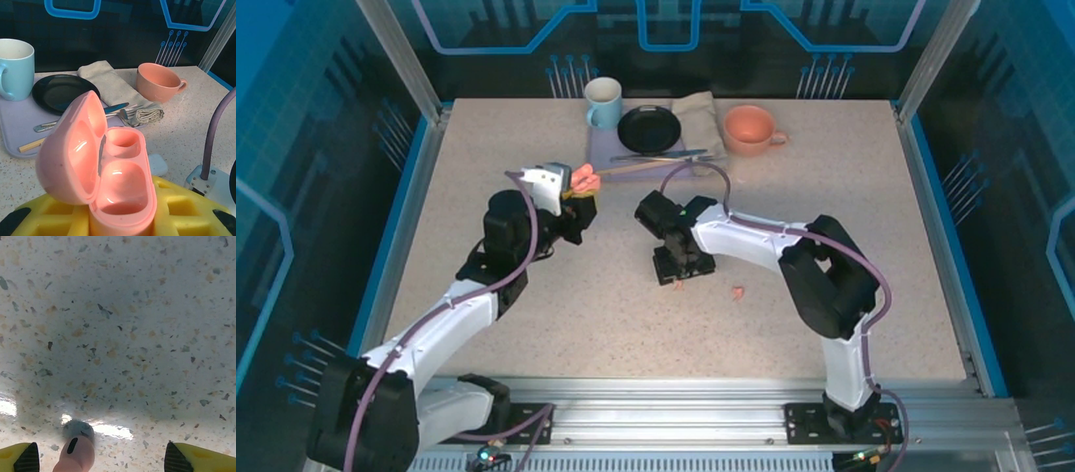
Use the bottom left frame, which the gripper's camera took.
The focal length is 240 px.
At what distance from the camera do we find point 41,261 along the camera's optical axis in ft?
0.29

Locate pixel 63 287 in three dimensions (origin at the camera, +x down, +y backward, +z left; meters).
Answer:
(-0.026, -0.092, 0.021)

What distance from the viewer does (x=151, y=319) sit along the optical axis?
0.10 metres

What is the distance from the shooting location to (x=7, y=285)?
90mm

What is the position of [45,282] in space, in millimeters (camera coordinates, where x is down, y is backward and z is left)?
(-27, -91, 28)

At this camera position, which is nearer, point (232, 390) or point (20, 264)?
point (20, 264)

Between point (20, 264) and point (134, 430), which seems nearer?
point (20, 264)

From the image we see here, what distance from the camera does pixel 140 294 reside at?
9.6 cm

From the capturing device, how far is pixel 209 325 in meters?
0.10

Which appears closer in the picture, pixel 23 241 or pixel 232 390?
pixel 23 241

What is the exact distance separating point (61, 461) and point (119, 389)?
0.04 meters

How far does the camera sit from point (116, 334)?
9.8 cm

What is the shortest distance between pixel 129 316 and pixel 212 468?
0.06m

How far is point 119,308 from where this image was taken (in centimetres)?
9.6

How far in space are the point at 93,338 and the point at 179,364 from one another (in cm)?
3.8

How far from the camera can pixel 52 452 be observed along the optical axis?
108mm

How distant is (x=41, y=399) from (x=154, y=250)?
2.95 inches

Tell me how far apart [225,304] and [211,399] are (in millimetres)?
41

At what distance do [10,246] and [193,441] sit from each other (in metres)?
0.11

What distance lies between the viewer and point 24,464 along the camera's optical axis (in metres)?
0.07

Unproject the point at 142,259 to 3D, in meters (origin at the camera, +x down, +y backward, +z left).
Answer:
(-0.035, -0.093, -0.009)
